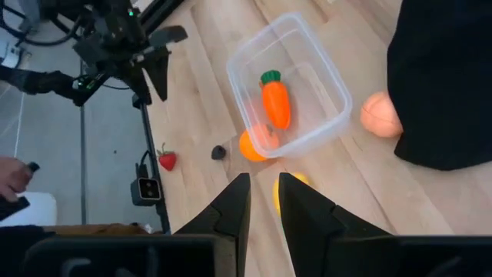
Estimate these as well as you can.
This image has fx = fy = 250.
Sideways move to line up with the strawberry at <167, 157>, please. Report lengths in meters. left 0.159 m
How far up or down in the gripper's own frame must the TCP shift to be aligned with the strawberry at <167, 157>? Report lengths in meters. down 0.143 m
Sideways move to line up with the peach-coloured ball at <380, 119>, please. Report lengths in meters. right 0.139 m
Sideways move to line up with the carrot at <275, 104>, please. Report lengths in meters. right 0.034 m
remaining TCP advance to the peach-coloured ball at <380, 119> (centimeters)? approximately 16.8 cm
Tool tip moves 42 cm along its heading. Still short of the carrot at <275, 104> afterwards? nope
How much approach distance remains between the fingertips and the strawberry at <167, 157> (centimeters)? approximately 34.1 cm
